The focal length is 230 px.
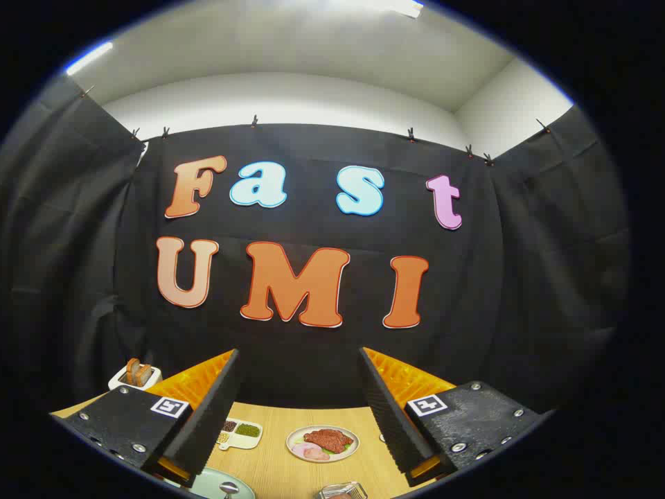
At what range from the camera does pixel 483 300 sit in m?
0.838

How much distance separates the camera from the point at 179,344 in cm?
71.5

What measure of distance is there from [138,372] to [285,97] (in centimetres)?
168.1

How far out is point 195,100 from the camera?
1.009m

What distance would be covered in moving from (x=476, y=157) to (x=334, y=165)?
86.7 centimetres

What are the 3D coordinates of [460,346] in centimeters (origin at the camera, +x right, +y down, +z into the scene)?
(58.1, 46.8, 79.5)

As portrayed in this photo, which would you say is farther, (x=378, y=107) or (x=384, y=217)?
(x=378, y=107)

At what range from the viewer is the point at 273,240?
0.799m

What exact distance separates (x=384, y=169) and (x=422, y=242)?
0.381 m

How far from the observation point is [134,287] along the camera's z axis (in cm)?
70.8

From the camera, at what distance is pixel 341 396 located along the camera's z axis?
71.7cm

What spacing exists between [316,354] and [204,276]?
0.542 meters

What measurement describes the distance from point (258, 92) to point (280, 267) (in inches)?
52.18

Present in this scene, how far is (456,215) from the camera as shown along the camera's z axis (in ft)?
2.962

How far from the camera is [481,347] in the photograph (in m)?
0.801

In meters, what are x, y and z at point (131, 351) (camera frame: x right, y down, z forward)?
(-0.952, 0.566, 0.654)

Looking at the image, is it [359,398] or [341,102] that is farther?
[341,102]

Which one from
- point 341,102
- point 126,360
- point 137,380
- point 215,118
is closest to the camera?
point 137,380

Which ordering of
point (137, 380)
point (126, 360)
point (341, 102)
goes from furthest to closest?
1. point (341, 102)
2. point (126, 360)
3. point (137, 380)

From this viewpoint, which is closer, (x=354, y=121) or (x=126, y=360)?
(x=126, y=360)

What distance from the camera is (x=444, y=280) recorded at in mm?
840

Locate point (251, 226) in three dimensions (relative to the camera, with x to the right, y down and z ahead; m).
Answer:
(-0.297, -0.101, 0.801)

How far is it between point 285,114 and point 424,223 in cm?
97.0
